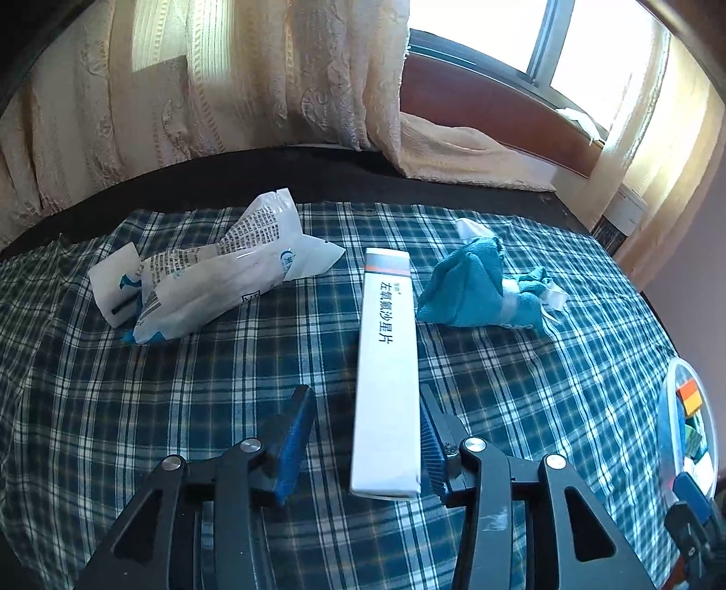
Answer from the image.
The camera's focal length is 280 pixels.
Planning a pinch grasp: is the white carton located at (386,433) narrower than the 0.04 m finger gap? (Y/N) Y
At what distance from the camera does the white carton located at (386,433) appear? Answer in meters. 0.075 m
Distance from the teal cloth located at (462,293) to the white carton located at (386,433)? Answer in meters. 0.108 m
